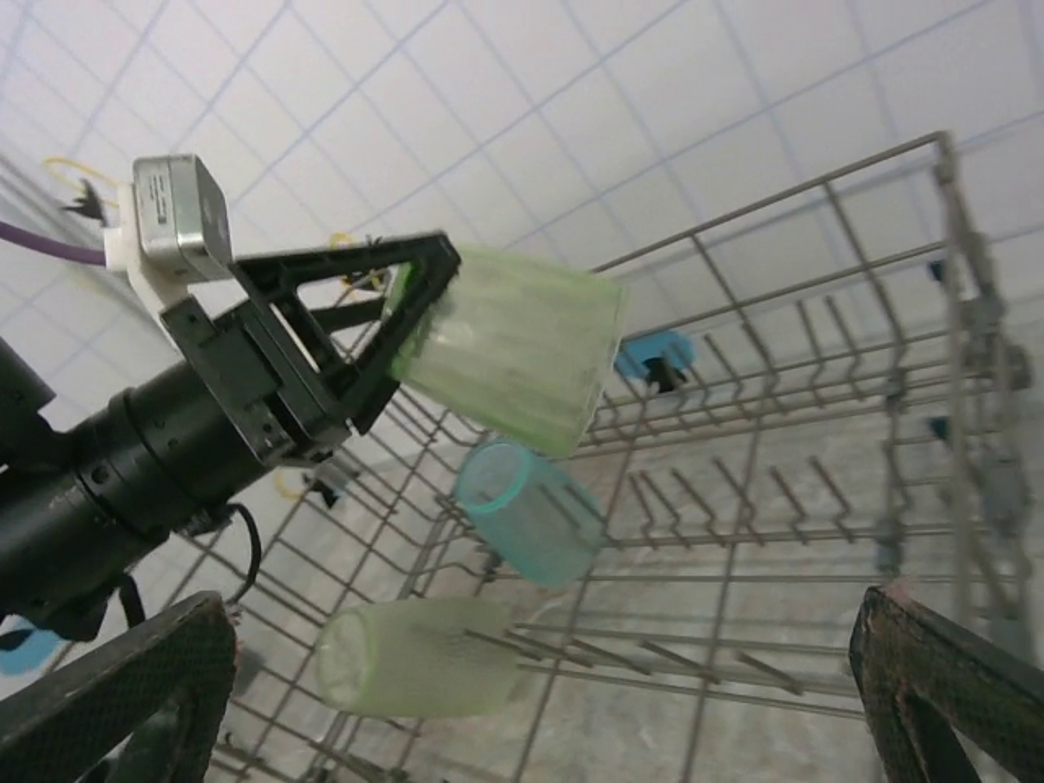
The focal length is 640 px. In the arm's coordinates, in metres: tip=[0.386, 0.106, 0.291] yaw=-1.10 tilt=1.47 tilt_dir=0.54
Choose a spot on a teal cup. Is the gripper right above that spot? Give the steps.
Teal cup: at (530, 514)
Spot straight below the gripper: below the image
Error right in the image ~ -0.125 m
Error up in the image ~ 0.237 m
Image right, in the arm's axes = (cos(yaw), sin(yaw)) = (cos(-1.10), sin(-1.10)) = (0.454, -0.891)
Image up, in the arm's axes = (-sin(yaw), cos(yaw)) = (0.891, 0.454)
Move = error right * image right + error up * image up = -0.125 * (0.454, -0.891) + 0.237 * (0.891, 0.454) = (0.154, 0.219) m
Goal = tip + move = (0.386, 0.106) + (0.154, 0.219) = (0.540, 0.325) m
Distance to move = sqrt(0.154**2 + 0.219**2) = 0.268 m
Lined up (within 0.02 m)? 0.268 >= 0.02, so no
